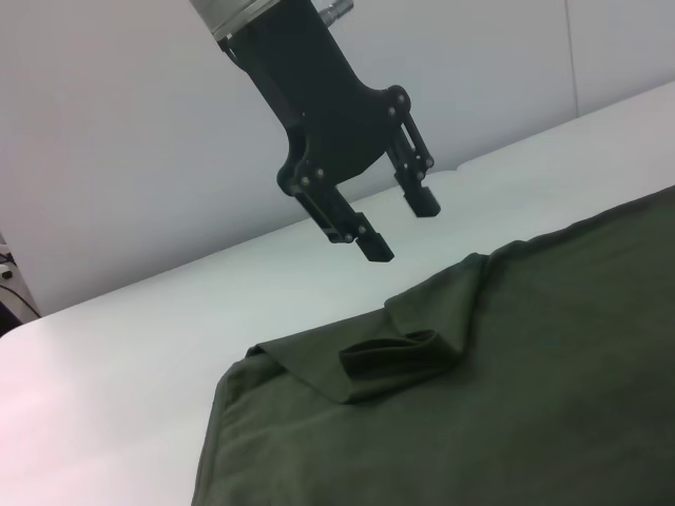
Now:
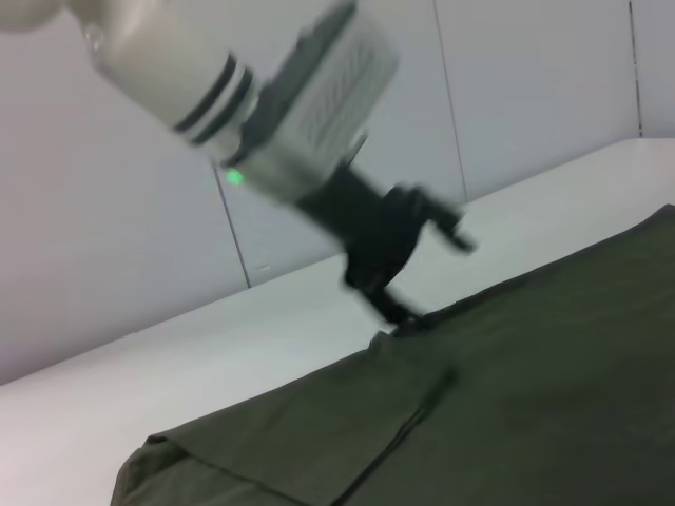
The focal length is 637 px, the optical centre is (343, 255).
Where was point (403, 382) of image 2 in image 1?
[512, 308]
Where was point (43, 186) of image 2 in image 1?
[137, 96]
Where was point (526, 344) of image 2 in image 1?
[654, 272]
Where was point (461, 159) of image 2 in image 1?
[574, 68]
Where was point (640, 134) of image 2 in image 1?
out of view
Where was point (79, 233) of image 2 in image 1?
[173, 146]
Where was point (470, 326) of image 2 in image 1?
[587, 251]
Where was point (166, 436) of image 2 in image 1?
[263, 348]
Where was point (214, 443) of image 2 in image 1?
[312, 361]
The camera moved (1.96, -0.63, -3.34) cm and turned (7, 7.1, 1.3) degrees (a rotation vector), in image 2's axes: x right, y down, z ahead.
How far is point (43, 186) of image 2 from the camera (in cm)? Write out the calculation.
Same point in image 1: (137, 96)
Lens distortion: small
Without the rotation = (137, 96) rotated by (-7, -7.1, -1.3) degrees = (49, 177)
Disparity in y = 177 - 186 = -9 px, too small to triangulate
Depth by eye: about 76.6 cm
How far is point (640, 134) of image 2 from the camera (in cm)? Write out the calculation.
Same point in image 1: out of view, so can't triangulate
Depth by eye: about 116.8 cm
